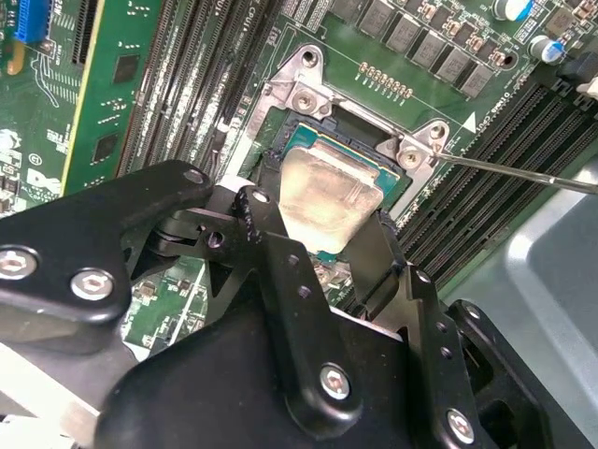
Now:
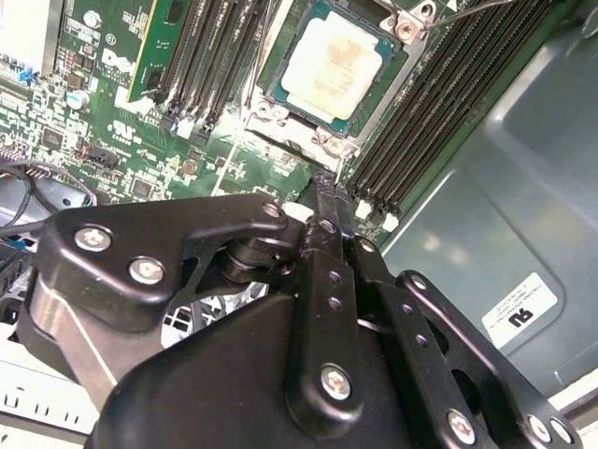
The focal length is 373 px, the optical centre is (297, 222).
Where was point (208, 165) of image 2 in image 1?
[170, 286]
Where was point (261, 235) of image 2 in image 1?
moved
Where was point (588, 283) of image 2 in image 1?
out of view
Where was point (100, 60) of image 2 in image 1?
[25, 181]
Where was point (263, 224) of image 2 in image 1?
moved
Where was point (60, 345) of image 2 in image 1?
on the gripper
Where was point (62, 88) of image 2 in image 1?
out of view
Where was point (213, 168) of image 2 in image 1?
[176, 290]
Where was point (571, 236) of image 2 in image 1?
out of view
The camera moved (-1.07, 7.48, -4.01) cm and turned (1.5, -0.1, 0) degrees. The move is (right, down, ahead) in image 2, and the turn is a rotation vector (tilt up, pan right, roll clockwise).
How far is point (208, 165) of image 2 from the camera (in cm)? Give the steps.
Same point in image 1: (170, 286)
Lens distortion: small
Corrected for the turn = (170, 286) rotated by (-1.5, 0.1, 0) degrees = (170, 296)
Disparity in y = 296 − 165 = 131 px
Pixels from centre = 296 − 222 = 74 px
Depth = (focal length × move down − pixels from centre × move ahead) / disparity = (373 × 7.48 − 74 × (-4.01)) / 131 = (2790.04 − (-296.74)) / 131 = 3086.78 / 131 = 23.6 cm
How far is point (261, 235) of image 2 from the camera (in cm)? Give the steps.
Same point in image 1: it moved, so can't triangulate
Depth by eye ≈ 10.6 cm
